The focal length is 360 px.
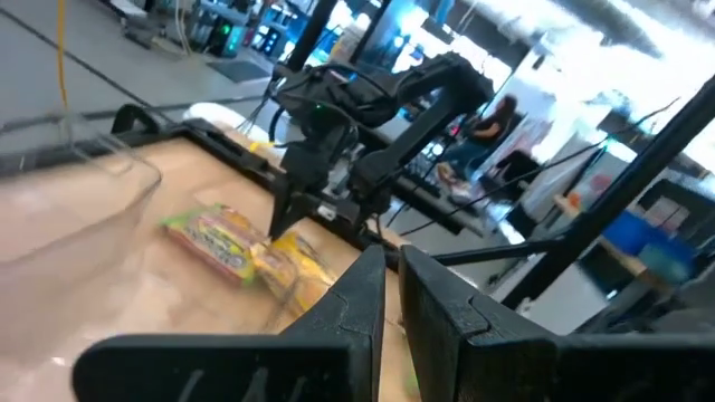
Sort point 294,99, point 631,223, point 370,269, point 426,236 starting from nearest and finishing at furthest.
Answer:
1. point 370,269
2. point 294,99
3. point 426,236
4. point 631,223

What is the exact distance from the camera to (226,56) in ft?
14.62

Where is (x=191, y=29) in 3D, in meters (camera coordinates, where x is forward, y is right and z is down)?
(4.014, -1.890, -1.962)

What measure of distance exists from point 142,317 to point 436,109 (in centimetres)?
54.8

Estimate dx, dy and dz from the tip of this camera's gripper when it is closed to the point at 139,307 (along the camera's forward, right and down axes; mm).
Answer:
(248, -231, 84)

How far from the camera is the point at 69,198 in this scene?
16.57 inches

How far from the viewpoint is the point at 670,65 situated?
12.834ft

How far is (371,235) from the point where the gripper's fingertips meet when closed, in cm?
63.4

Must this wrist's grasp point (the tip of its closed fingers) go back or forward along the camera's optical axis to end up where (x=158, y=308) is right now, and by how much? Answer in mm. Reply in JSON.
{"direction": "forward", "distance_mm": 260}

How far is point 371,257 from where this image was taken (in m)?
0.10

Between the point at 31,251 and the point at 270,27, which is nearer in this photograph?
the point at 31,251

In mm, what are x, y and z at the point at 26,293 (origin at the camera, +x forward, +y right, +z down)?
(311, -291, 77)

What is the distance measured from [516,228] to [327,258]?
3503 mm

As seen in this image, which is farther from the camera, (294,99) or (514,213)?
(514,213)

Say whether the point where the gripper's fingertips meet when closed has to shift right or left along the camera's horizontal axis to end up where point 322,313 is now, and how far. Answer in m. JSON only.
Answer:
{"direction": "left", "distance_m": 0.017}

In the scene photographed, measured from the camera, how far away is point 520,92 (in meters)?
4.50

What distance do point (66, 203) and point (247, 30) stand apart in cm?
484.9

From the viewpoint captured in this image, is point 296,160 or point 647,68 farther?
point 647,68

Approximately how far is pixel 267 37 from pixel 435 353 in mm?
5336

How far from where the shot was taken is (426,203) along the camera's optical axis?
3.458 ft

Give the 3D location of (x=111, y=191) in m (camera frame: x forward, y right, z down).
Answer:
(0.468, -0.325, -0.017)

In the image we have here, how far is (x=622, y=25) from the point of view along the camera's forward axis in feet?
12.96

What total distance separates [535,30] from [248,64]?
3.65 meters

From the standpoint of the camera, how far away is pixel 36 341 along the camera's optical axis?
0.939 ft

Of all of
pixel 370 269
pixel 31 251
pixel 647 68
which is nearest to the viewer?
pixel 370 269

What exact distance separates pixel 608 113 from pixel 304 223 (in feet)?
15.91

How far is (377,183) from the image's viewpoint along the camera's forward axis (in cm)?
66.0
